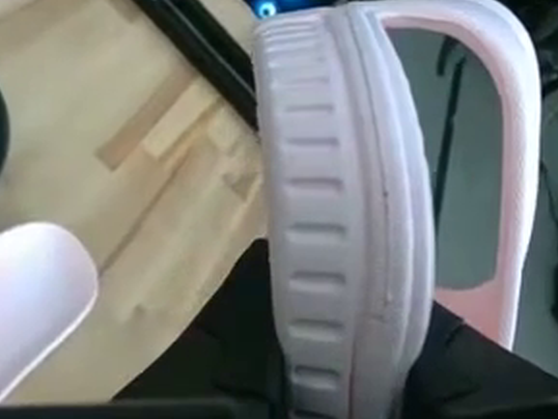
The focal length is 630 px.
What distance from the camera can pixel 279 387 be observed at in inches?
2.77

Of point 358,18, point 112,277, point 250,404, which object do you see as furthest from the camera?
point 112,277

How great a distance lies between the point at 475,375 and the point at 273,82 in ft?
0.137

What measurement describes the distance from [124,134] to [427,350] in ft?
1.826

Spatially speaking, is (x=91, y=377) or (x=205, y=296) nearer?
(x=91, y=377)

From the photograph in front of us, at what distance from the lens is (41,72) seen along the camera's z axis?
1.818 ft

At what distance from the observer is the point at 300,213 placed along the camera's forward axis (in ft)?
0.251

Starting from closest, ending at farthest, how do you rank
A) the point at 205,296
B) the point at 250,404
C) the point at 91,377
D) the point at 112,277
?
the point at 250,404, the point at 91,377, the point at 112,277, the point at 205,296

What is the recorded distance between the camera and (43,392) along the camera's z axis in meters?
0.402

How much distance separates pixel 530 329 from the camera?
3.040 m

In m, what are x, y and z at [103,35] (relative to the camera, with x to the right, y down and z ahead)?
(-0.180, -0.178, 0.630)

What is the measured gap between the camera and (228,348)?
0.232ft

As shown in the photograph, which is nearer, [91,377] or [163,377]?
[163,377]

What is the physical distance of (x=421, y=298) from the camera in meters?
0.074

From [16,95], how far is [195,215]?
19.9 centimetres

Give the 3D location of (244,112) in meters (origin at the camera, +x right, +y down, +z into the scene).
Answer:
(-0.042, -0.114, 0.737)

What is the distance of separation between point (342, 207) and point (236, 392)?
2.5cm

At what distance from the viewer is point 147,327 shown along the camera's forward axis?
52.7 centimetres

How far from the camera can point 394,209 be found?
74 millimetres

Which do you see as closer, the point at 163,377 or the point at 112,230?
the point at 163,377

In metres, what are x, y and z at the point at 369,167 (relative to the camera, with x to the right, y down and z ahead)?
(0.011, -0.005, 0.075)

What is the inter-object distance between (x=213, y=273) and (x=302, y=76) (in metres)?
0.537

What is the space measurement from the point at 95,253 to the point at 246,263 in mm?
448
